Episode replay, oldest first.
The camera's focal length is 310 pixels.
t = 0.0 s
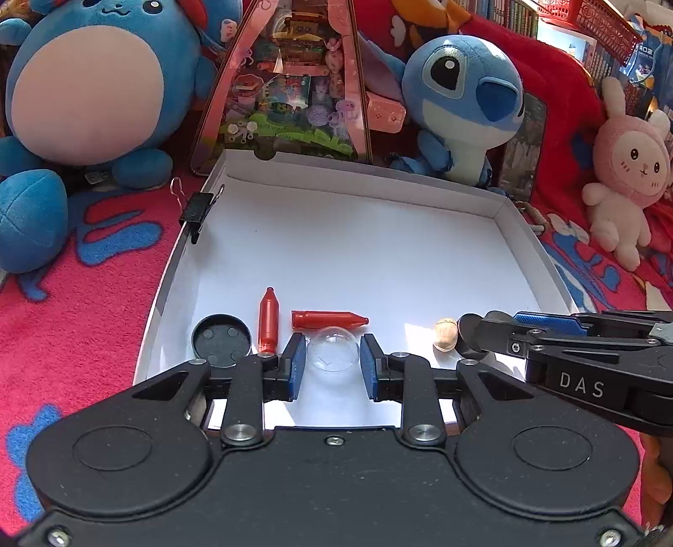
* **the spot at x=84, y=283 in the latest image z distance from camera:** 6.5 inches
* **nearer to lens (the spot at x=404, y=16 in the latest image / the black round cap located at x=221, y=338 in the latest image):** the black round cap located at x=221, y=338 in the latest image
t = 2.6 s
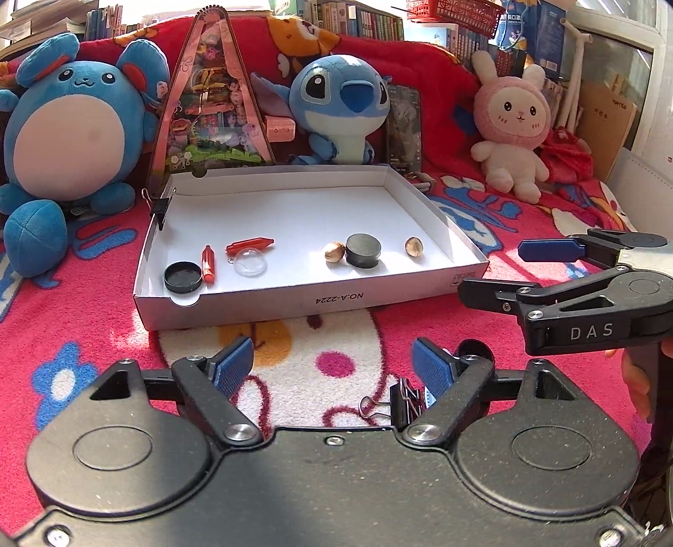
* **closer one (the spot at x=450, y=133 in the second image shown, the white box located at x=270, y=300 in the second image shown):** the white box located at x=270, y=300 in the second image shown
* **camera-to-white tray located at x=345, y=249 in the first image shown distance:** 9.6 inches
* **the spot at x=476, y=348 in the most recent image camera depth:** 8.8 inches
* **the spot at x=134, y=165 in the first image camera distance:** 9.2 inches
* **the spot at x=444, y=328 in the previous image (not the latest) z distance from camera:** 7.5 inches
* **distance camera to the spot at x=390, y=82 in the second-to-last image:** 11.1 inches
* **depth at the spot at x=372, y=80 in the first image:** 11.5 inches
